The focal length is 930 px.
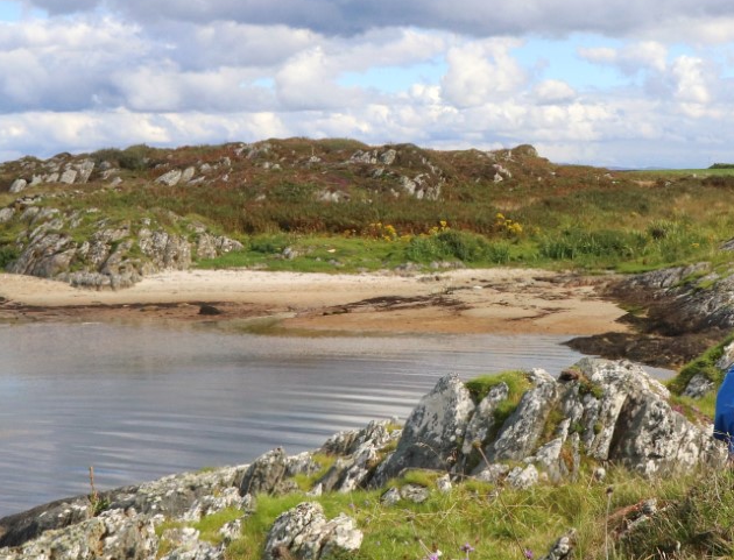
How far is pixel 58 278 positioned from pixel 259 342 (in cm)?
1914

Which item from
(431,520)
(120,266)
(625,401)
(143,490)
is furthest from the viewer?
(120,266)

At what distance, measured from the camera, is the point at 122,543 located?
472 inches

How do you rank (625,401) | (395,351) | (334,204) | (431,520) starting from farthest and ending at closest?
1. (334,204)
2. (395,351)
3. (625,401)
4. (431,520)

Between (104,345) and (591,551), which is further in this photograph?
(104,345)

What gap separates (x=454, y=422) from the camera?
13.5m

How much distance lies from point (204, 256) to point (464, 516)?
1788 inches

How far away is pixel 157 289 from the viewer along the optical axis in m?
47.9

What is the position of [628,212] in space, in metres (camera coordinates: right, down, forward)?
(18.57, -4.80, 64.55)

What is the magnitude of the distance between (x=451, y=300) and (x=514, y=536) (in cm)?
3458

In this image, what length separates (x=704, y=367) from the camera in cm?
1894

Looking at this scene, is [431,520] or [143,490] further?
[143,490]

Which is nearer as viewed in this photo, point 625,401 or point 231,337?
point 625,401

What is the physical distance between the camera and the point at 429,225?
60.3m

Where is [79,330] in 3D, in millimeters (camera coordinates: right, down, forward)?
(-11948, 2031, 39674)

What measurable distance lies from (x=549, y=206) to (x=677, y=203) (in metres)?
9.29

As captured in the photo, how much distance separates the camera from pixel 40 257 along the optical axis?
5263cm

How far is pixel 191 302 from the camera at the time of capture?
4511cm

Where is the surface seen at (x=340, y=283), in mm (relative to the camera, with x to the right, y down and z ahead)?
(-1316, 136, 48093)

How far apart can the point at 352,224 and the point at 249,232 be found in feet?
21.7

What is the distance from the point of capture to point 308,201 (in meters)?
65.7

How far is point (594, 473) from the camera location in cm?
1147

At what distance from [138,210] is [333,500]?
4807 centimetres
